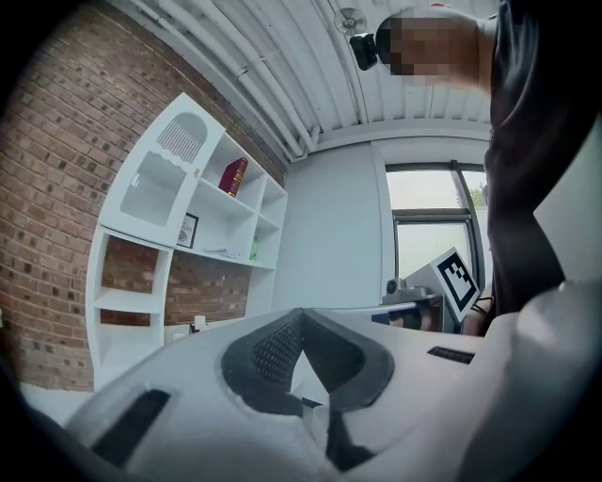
From the lens, the spot at 173,205 is about 0.432 m away.
From the lens, the spot at 352,275 is about 1.115 m away.
From the lens, the spot at 184,250 is about 0.518 m away.
From the lens, the spot at 177,217 is about 0.448 m away.
From the lens, the spot at 226,307 is about 0.960 m away.
